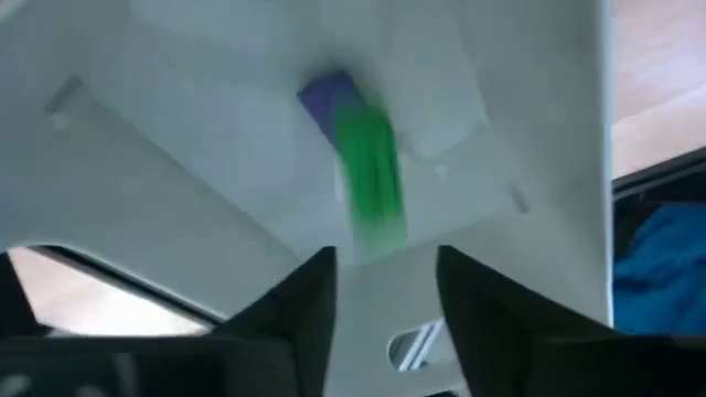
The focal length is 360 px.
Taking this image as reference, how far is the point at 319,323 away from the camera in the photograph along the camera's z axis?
77 millimetres

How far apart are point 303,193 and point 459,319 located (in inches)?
4.48

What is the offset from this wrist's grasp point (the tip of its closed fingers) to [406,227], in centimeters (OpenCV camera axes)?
(2.0, -0.4, 10.3)

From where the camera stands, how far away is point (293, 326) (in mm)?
61

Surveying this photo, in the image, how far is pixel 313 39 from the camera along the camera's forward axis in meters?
0.127

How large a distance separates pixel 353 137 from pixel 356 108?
0.039ft

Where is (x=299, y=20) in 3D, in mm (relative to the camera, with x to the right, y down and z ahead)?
(-19, -62, 121)

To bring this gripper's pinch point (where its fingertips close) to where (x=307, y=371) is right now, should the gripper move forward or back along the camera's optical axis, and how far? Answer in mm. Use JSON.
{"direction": "back", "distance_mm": 42}

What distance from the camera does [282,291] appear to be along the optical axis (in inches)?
2.93

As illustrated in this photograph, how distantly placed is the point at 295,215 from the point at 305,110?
6.6 cm

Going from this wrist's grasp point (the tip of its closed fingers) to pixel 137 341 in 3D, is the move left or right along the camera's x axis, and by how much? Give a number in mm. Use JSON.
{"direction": "left", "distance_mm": 32}

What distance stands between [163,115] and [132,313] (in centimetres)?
18.2

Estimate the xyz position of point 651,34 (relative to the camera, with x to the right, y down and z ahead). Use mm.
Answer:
(114, -64, 136)

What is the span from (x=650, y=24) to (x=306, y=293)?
0.160 m

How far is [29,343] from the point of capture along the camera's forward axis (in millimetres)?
36

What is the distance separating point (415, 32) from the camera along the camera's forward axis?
12.8cm

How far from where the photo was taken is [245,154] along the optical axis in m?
0.162

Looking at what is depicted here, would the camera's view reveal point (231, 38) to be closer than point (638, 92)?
Yes

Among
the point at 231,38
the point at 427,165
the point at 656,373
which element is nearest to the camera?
the point at 656,373

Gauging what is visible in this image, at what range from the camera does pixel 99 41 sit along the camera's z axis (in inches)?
4.78

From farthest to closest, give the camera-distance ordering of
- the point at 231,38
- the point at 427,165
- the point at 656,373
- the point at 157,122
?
the point at 427,165
the point at 157,122
the point at 231,38
the point at 656,373

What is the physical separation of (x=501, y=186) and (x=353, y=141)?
0.305 feet

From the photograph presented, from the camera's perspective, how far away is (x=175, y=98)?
139 mm

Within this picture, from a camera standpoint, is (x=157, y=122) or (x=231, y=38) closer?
(x=231, y=38)

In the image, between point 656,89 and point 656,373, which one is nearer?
point 656,373

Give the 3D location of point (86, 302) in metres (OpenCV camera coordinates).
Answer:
(-0.184, 0.069, 0.241)

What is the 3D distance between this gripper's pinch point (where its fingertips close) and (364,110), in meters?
0.070
